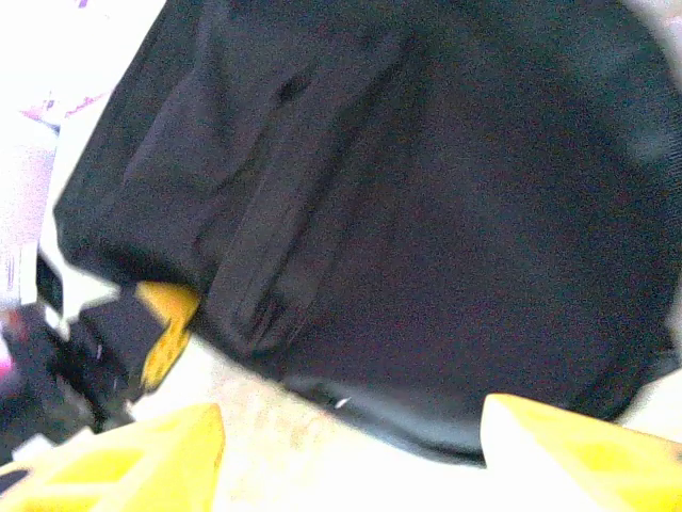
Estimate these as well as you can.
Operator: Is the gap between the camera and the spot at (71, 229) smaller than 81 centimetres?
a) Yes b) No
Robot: a
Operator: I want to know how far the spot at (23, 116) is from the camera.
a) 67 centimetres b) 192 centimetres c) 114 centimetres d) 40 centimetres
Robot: a
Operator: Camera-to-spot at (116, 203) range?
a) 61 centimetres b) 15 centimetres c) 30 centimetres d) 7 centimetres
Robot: c
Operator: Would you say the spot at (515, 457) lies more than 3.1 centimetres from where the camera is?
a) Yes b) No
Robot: a
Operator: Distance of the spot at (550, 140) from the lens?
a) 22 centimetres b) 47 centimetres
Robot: a
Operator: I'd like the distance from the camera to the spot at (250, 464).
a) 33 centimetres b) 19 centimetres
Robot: a
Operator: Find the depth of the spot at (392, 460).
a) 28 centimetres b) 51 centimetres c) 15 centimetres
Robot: a
